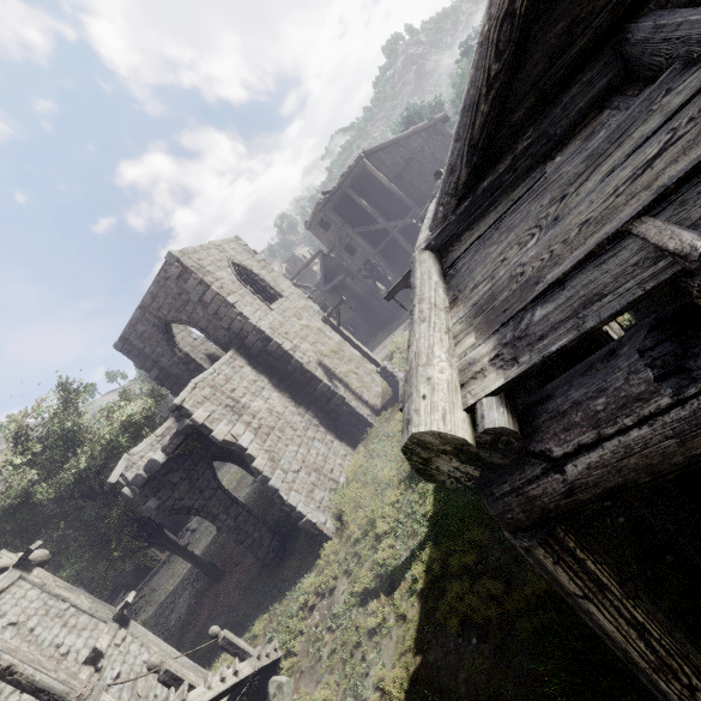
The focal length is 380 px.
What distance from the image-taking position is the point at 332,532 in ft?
43.6

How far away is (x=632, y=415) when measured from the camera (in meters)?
1.61

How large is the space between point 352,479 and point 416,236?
2189 cm

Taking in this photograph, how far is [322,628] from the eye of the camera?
34.7 ft

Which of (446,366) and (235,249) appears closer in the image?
(446,366)

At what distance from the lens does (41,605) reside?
9.97 metres

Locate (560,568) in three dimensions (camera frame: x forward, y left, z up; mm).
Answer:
(2169, -1180, -1225)

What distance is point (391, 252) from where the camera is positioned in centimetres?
3194

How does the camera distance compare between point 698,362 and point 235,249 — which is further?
point 235,249

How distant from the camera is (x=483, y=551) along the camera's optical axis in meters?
7.91

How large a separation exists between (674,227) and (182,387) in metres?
19.5

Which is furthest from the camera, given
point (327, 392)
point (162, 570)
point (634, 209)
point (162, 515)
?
point (162, 570)

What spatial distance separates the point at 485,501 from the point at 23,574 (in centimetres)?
1337

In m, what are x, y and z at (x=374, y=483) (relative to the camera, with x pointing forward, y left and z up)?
(14.03, -0.87, -4.81)

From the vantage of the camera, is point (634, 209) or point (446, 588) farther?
point (446, 588)

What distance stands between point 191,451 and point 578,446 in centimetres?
1610

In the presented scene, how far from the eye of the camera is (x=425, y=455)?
6.93ft

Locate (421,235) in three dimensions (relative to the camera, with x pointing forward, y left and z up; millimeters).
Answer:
(4315, -802, 1312)

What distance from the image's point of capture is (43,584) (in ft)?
34.2

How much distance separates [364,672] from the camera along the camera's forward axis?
824cm

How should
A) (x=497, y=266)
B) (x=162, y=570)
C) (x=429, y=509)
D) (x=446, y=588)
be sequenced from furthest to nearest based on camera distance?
(x=162, y=570)
(x=429, y=509)
(x=446, y=588)
(x=497, y=266)

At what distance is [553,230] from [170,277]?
55.3 feet

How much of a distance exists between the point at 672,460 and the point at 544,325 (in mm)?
765
